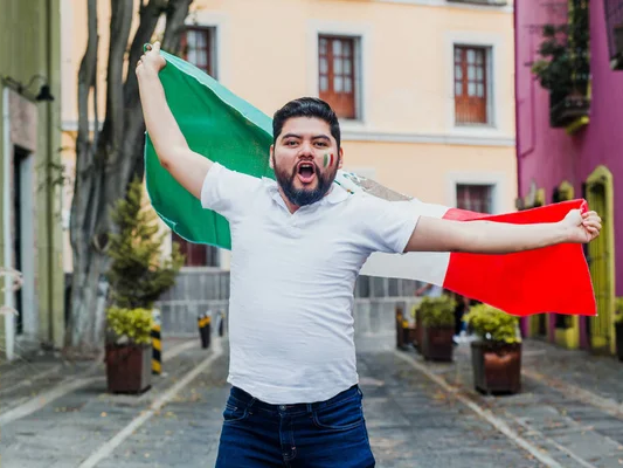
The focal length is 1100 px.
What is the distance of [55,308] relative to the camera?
65.1 ft

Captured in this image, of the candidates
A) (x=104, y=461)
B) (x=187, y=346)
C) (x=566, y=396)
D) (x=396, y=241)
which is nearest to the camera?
(x=396, y=241)

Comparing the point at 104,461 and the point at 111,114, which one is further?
the point at 111,114

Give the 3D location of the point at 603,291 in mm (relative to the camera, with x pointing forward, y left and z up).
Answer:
(18701, -4963, -983)

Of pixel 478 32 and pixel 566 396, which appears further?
pixel 478 32

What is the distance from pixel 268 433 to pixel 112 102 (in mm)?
13495

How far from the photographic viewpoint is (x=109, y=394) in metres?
12.3

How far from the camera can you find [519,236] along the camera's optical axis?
3.59 m

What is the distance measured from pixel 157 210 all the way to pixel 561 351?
630 inches

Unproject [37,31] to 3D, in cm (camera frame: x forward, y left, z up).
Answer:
(1875, 467, 346)

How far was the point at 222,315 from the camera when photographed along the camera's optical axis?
81.7ft

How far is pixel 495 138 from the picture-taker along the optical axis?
2987cm

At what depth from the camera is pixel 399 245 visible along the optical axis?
356cm

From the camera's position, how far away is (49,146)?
64.0ft

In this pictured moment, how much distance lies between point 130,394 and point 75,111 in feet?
52.5

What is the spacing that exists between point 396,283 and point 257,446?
24880mm

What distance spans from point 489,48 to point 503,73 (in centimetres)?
83

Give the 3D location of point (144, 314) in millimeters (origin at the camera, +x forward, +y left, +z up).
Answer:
(12950, 1971, -944)

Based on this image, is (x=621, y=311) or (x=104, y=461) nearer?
(x=104, y=461)

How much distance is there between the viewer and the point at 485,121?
3033 centimetres

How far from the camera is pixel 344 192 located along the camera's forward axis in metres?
3.67

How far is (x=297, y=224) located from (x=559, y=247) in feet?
3.81

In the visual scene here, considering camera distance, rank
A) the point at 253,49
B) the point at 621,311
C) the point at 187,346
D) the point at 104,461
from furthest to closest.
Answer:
the point at 253,49, the point at 187,346, the point at 621,311, the point at 104,461
